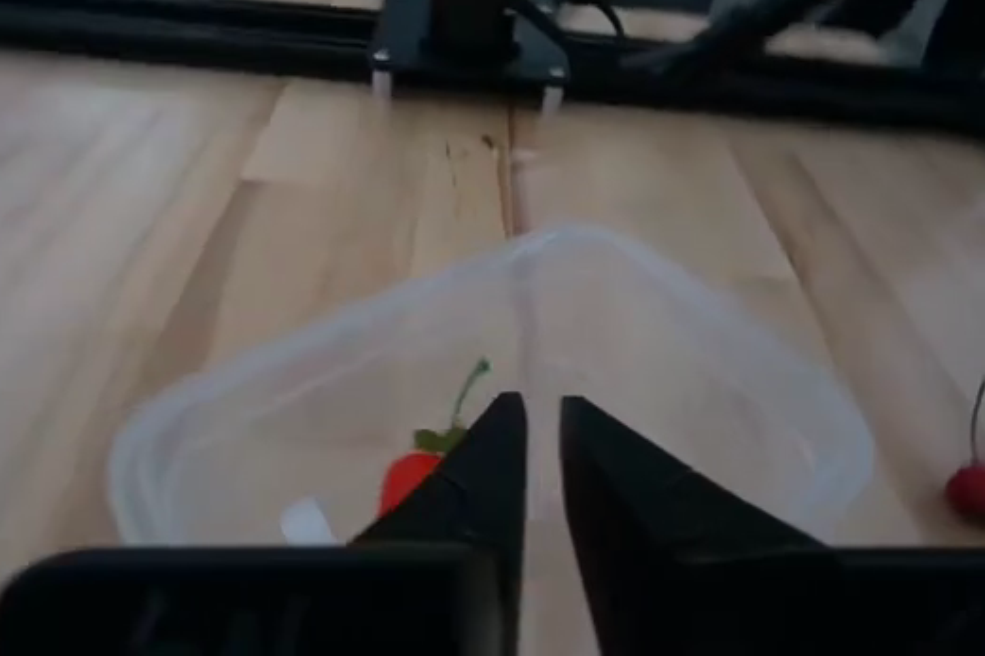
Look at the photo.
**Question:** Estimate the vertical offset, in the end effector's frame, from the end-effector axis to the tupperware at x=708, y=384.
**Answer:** 0.051 metres down.

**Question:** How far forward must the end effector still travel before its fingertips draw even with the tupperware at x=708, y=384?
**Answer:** Approx. 0.124 metres.

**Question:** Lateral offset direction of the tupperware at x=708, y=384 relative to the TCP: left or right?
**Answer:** Right.

